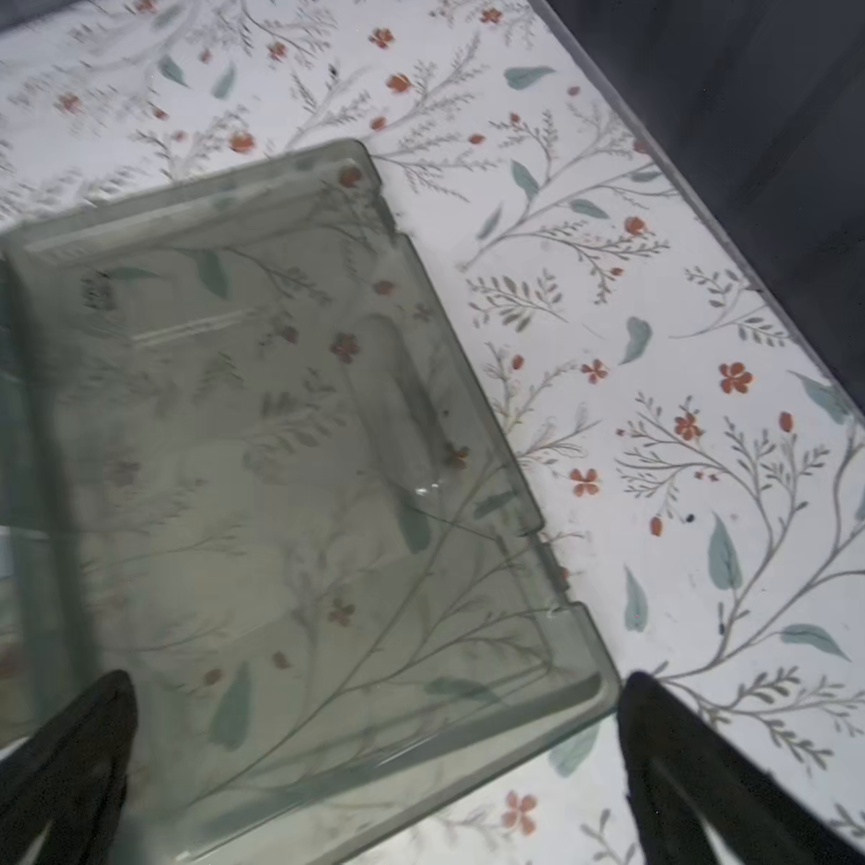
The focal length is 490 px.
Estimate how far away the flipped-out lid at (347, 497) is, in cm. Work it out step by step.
Physical size ≈ 21.2 cm
Opposite edges: (84, 568), (511, 454)
Apparent size = sqrt((511 - 84)^2 + (568 - 454)^2) = 442 px
Distance = focal length * physical size / apparent size = 490 * 21.2 / 442 = 23.5 cm
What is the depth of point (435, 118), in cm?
30.3
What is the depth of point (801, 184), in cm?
25.9
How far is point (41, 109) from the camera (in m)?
0.327
